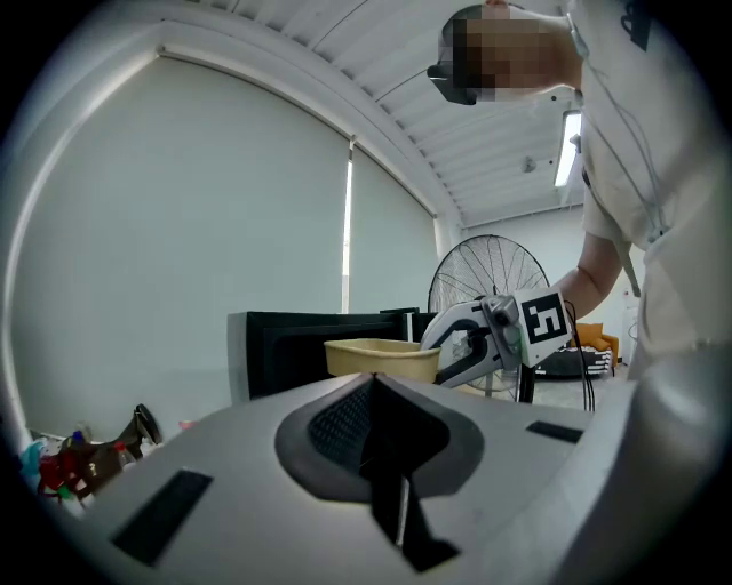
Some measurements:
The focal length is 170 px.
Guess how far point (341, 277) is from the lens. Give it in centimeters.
About 108.2 cm
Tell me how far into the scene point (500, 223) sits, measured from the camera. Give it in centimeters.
About 247.2 cm
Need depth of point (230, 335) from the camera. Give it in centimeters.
About 36.2 cm
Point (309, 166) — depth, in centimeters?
About 94.9 cm
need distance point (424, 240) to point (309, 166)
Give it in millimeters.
About 1617 mm
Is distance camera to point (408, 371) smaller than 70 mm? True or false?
False
